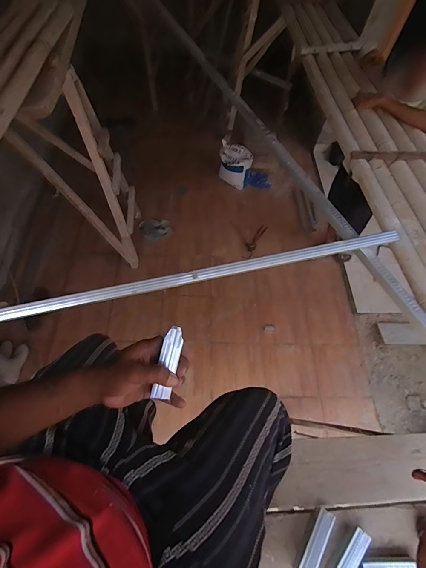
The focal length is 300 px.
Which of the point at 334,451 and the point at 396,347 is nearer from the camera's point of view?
the point at 334,451

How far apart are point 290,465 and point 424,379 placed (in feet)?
6.915

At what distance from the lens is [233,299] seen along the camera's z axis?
245.3 centimetres

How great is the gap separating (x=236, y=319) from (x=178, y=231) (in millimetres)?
938

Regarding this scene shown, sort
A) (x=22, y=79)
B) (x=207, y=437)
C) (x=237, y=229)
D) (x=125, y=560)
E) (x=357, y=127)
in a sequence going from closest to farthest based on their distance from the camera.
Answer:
1. (x=125, y=560)
2. (x=207, y=437)
3. (x=22, y=79)
4. (x=357, y=127)
5. (x=237, y=229)

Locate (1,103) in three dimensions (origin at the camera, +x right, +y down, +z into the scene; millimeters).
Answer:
(-797, -681, 1152)

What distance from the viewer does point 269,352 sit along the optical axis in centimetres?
223.8

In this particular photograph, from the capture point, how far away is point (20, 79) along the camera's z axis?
1228 millimetres

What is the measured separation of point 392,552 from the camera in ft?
1.816

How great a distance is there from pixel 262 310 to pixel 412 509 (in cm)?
186.0

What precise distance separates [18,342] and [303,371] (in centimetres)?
205.1

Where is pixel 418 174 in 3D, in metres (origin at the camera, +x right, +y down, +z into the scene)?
(0.813, -0.433, 1.209)

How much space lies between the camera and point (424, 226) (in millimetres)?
1064

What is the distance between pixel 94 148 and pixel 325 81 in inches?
51.16

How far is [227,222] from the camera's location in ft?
9.095

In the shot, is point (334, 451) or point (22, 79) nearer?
point (334, 451)

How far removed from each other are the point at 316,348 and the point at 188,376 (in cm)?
97.0

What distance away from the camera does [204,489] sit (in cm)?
47.0

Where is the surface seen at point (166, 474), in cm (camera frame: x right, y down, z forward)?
(-7.3, 30.2, 48.4)

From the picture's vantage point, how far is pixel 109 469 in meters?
0.472

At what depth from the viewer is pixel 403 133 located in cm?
136.2

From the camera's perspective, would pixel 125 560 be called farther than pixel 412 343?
No

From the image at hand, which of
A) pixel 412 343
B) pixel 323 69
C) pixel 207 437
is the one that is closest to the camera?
pixel 207 437
